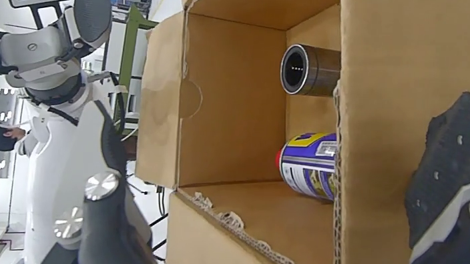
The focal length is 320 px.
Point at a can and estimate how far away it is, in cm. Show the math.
Position in the image: (308, 158)
Edges: (305, 195), (308, 133)
Size in pixels = √((308 - 305)² + (195 - 133)²) = 62 px
Real size ≈ 6.0 cm
Depth = focal length · real size / size in pixels = 320 · 6.0 / 62 = 31.0 cm
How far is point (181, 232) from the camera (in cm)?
32.5
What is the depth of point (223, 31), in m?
0.45
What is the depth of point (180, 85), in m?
0.42
